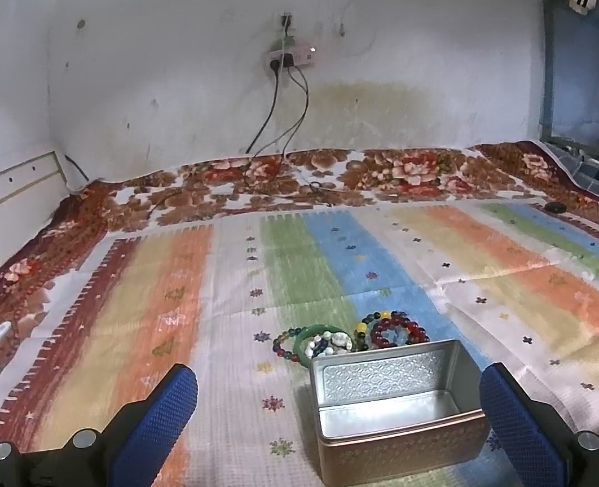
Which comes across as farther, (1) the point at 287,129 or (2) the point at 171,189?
(1) the point at 287,129

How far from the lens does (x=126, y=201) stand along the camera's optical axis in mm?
1027

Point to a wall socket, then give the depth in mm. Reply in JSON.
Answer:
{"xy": [290, 57], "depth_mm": 1105}

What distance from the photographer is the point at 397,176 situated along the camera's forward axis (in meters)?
1.114

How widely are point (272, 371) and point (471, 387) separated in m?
0.216

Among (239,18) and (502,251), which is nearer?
(502,251)

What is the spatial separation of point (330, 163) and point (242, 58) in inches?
20.37

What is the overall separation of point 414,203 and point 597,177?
89.7 centimetres

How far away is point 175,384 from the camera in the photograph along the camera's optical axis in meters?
0.097

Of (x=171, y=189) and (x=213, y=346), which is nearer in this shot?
(x=213, y=346)

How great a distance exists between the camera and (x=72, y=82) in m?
1.064

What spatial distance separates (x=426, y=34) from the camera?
1132mm

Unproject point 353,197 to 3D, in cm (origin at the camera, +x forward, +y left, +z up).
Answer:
(100.8, -15.8, 13.7)

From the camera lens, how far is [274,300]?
0.514 m

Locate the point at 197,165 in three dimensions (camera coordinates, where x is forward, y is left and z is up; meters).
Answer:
(1.239, 0.385, 0.295)

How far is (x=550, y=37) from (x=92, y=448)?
1884 mm

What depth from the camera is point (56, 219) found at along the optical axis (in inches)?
37.97

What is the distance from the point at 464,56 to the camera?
1172mm

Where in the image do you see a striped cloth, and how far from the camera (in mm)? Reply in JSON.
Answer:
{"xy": [197, 328], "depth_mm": 454}
